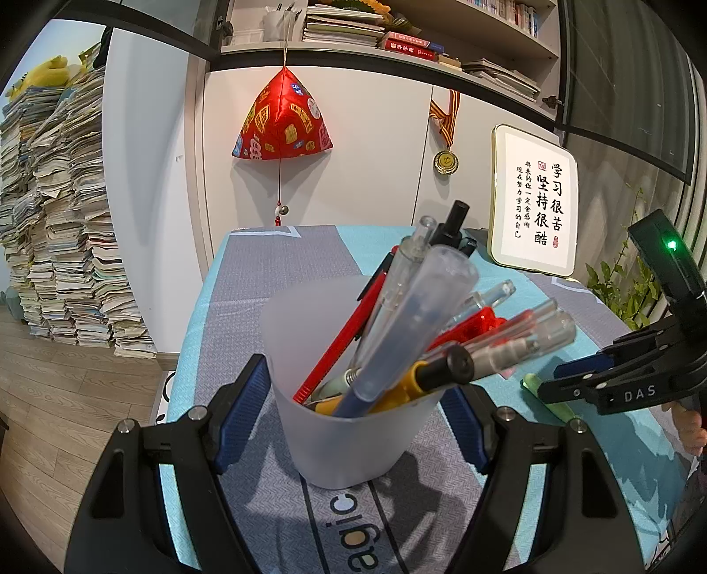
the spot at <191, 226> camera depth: 50.1cm.
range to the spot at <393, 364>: 6.4cm.
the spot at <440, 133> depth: 55.7cm.
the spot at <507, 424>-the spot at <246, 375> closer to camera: The spot at <507, 424>.
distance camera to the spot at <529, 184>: 35.0cm.
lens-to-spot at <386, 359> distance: 6.4cm.
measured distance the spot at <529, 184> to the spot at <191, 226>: 65.7cm.
